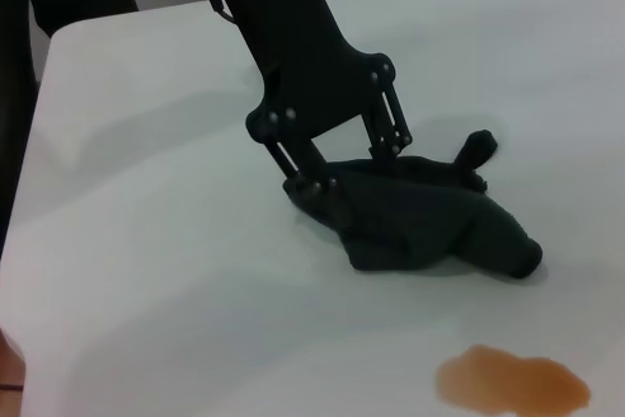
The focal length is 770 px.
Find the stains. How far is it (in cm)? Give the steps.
Position in the image: (512, 385)
Edge pixels: (437, 371), (588, 400)
Size in the image = √((588 - 437)² + (400 - 371)²) = 154 px
Actual size ≈ 6.5 cm
Depth = focal length · actual size / size in the image = 770 · 6.5 / 154 = 32.5 cm
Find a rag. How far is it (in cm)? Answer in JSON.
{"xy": [430, 226], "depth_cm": 38.3}
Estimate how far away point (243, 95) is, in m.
0.574
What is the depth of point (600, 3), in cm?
63.6
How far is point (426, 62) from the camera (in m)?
0.582
